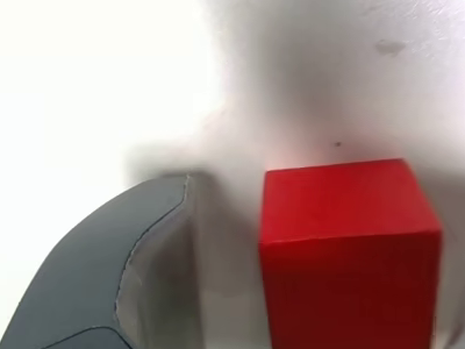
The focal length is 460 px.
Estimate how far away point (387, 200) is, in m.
0.111
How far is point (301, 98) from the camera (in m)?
0.125
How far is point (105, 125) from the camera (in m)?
0.139
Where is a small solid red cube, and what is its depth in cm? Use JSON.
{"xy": [350, 264], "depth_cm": 10.5}
